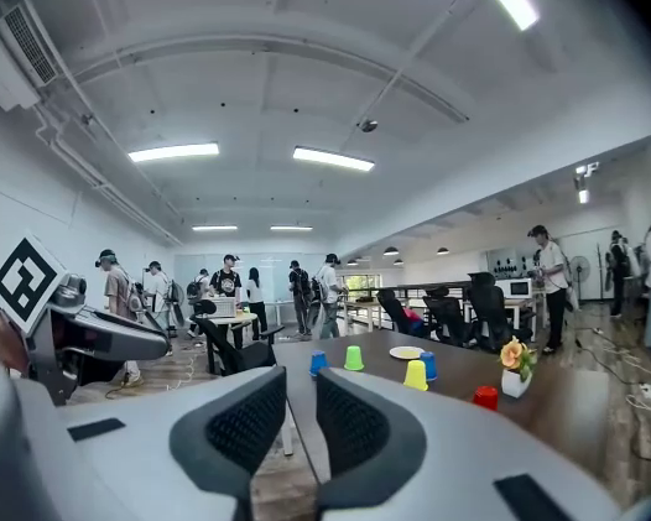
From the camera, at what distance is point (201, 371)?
190.2cm

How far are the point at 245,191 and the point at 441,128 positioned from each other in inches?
165.92

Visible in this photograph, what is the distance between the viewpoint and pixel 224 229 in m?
5.115

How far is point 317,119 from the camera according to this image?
256.8 centimetres

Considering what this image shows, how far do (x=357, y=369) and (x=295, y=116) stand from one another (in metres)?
3.217

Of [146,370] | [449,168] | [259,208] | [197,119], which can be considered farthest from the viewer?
[259,208]

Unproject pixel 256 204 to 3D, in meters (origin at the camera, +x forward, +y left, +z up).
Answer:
(4.932, 1.886, 1.592)

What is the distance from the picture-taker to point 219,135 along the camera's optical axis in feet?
8.096

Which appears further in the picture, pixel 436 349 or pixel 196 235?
pixel 196 235

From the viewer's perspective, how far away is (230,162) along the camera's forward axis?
3.162 m

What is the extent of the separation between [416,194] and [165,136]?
437.5 centimetres

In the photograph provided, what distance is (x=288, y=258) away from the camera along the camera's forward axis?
5.603 metres

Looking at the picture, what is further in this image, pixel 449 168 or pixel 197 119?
pixel 449 168

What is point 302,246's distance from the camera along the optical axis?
5.872 metres

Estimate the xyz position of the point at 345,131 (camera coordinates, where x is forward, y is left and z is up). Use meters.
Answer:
(2.865, -0.383, 2.159)

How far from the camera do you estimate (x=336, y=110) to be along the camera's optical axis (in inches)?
96.08

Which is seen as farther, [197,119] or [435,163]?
[435,163]

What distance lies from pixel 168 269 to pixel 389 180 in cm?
619.9

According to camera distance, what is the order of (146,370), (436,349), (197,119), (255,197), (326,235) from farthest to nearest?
(326,235)
(255,197)
(197,119)
(146,370)
(436,349)

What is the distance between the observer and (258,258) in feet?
17.345

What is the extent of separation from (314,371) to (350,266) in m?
5.521

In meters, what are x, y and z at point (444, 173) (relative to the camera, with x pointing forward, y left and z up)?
(2.697, -1.934, 1.408)

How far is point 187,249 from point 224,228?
1.292 m
